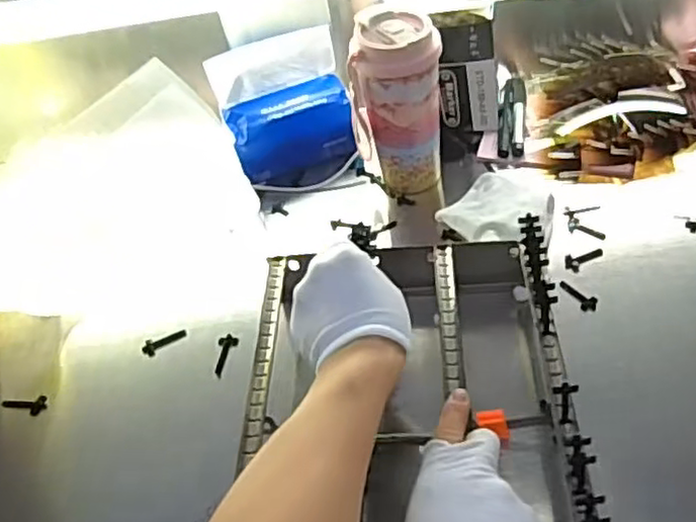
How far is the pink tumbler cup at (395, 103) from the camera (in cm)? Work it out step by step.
Edges: (396, 4), (394, 199)
Real size ≈ 20.2 cm
Apparent size = √((396 - 394)² + (199 - 4)²) = 195 px
Focal length ≈ 670 px
Depth = focal length × real size / apparent size = 670 × 20.2 / 195 = 69.4 cm
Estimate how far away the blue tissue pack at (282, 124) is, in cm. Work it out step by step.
Edges: (235, 149), (351, 110)
Real size ≈ 14.2 cm
Apparent size = √((351 - 235)² + (149 - 110)²) = 122 px
Depth = focal length × real size / apparent size = 670 × 14.2 / 122 = 78.0 cm
